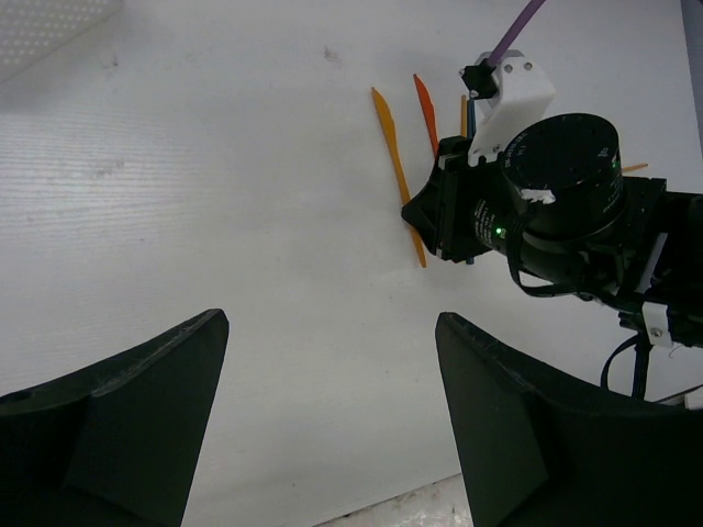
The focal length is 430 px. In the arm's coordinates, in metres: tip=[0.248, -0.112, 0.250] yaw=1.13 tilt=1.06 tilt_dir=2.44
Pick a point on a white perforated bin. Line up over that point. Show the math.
White perforated bin: pixel (35, 26)
Spot straight below the gripper: (225, 318)
Gap right in the image ≈ -0.140 m
Gap up in the image ≈ 0.197 m
Image right, in the arm's axes = (cos(yaw), sin(yaw)) = (cos(1.13), sin(1.13)) = (0.427, 0.904)
Image up, in the arm's axes = (-sin(yaw), cos(yaw)) = (-0.904, 0.427)
Move = gap right × image right + gap up × image up = -0.140 × (0.427, 0.904) + 0.197 × (-0.904, 0.427) = (-0.238, -0.042) m
Target = tip + move = (0.248, -0.112) + (-0.238, -0.042) = (0.010, -0.154) m
Distance to move = √((-0.238)² + (-0.042)²) = 0.242 m
Already lined up (within 0.02 m)? 0.242 ≥ 0.02, so no
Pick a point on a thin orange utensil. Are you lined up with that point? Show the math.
Thin orange utensil: pixel (381, 107)
Spot straight below the gripper: (225, 318)
Gap right in the image ≈ 0.144 m
Gap up in the image ≈ 0.214 m
Image right, in the arm's axes = (cos(yaw), sin(yaw)) = (cos(1.13), sin(1.13)) = (0.427, 0.904)
Image up, in the arm's axes = (-sin(yaw), cos(yaw)) = (-0.904, 0.427)
Move = gap right × image right + gap up × image up = 0.144 × (0.427, 0.904) + 0.214 × (-0.904, 0.427) = (-0.132, 0.222) m
Target = tip + move = (0.248, -0.112) + (-0.132, 0.222) = (0.116, 0.110) m
Distance to move = √((-0.132)² + 0.222²) = 0.258 m
Lined up (within 0.02 m)? 0.258 ≥ 0.02, so no
